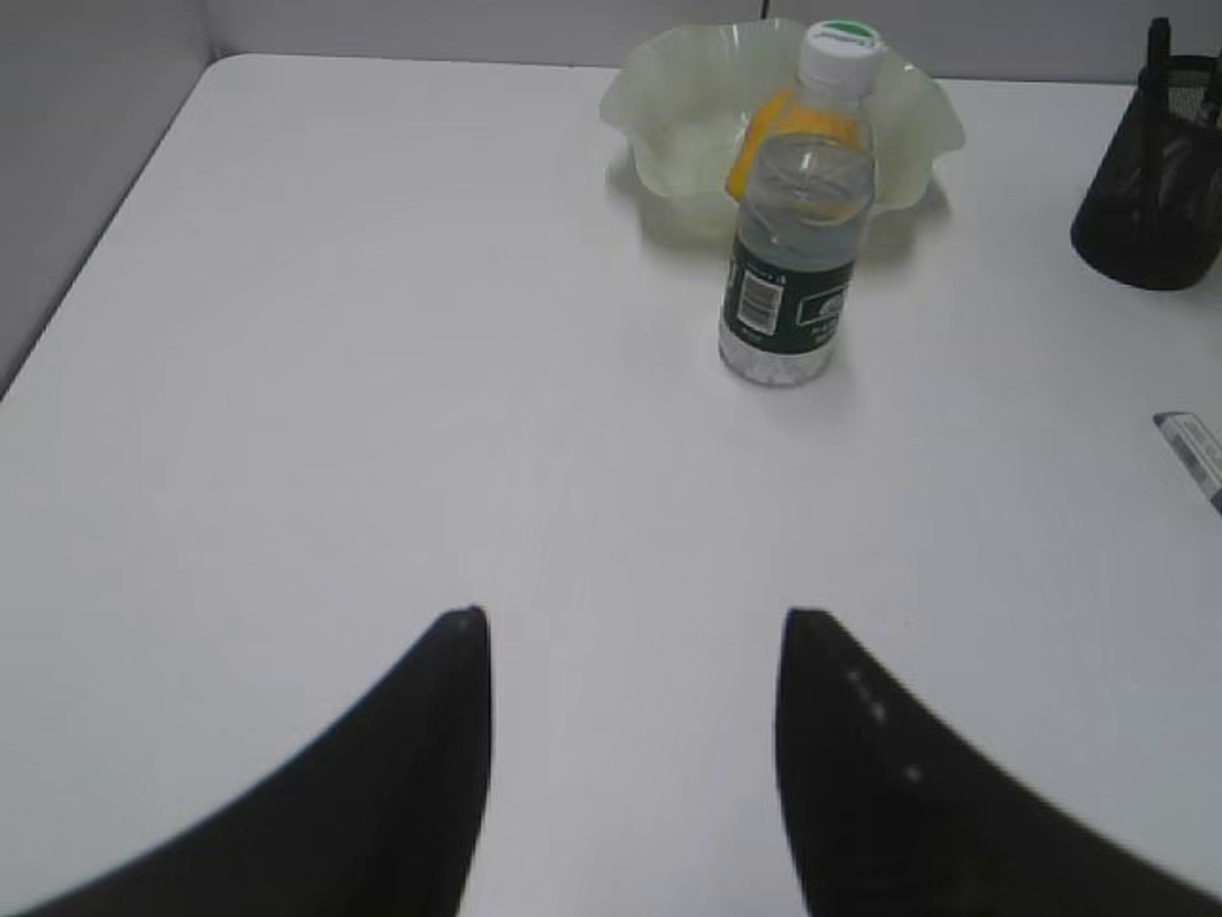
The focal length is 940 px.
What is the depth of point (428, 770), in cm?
8.9
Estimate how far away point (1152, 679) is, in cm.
37.7
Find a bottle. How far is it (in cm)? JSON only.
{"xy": [808, 199], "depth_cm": 40.1}
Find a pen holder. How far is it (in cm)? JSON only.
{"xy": [1148, 228], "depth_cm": 51.8}
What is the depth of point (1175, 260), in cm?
52.6
